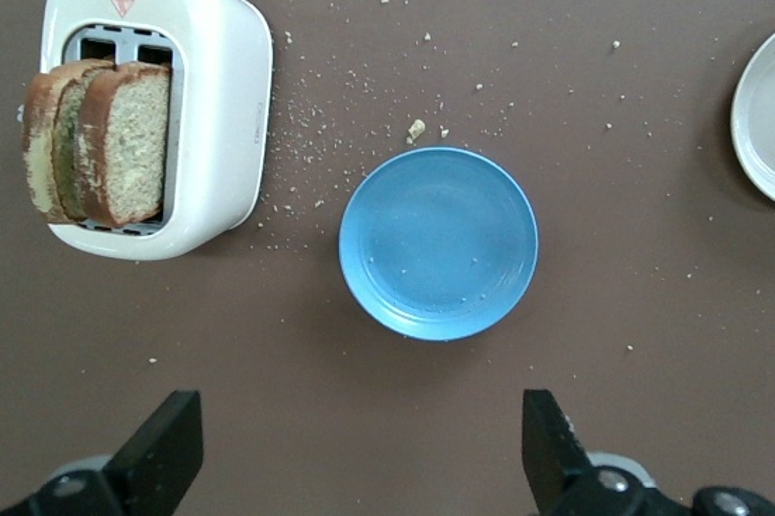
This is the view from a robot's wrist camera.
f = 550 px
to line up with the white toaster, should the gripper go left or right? Left
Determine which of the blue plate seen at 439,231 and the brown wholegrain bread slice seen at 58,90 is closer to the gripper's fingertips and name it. The brown wholegrain bread slice
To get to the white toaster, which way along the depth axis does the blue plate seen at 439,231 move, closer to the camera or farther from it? Closer
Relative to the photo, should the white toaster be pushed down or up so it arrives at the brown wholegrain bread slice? Down
